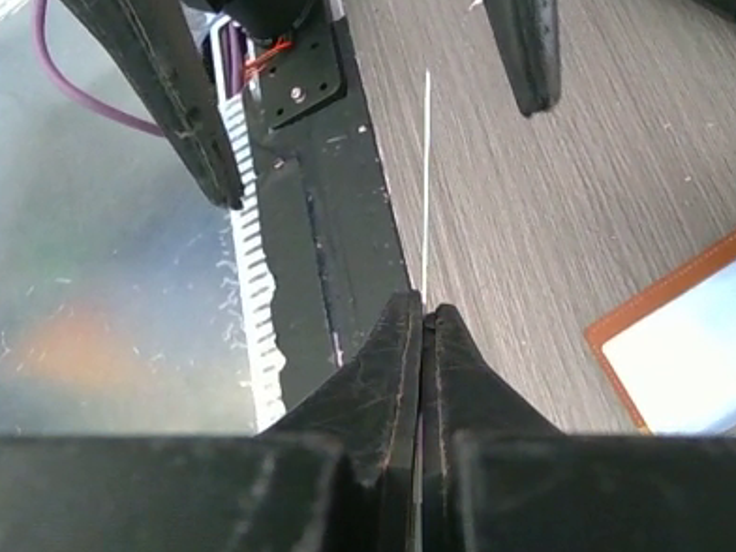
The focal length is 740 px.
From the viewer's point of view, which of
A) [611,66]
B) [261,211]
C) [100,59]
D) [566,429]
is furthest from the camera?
[100,59]

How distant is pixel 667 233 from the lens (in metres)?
0.37

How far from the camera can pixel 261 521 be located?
33 millimetres

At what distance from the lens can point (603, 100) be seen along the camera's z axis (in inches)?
16.19

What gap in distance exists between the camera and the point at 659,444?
0.03 meters

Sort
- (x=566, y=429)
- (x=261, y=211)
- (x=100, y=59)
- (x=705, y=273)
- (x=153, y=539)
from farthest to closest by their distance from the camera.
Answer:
(x=100, y=59) > (x=261, y=211) > (x=566, y=429) > (x=705, y=273) > (x=153, y=539)

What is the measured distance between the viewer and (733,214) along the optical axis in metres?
0.36

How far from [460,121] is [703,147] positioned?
152 mm

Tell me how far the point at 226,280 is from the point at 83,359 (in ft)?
0.49

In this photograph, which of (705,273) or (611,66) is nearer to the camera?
(705,273)

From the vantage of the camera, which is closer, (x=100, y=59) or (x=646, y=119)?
(x=646, y=119)

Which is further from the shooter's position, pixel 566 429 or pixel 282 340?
pixel 282 340

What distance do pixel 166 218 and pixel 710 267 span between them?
40.8 cm

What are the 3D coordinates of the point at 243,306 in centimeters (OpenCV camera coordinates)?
(-8.5, 2.1, 52.1)

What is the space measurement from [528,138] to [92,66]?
0.47m

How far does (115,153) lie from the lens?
0.65 meters

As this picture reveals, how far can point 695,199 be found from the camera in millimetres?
368

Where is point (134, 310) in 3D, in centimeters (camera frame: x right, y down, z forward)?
(-17.7, 2.5, 58.2)

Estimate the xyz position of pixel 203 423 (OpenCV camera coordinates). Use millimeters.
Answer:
(-109, 98, 513)

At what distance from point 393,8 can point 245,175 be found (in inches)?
6.47

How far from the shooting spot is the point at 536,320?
1.317 feet

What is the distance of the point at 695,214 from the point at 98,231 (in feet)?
1.56

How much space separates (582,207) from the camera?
40.2 cm
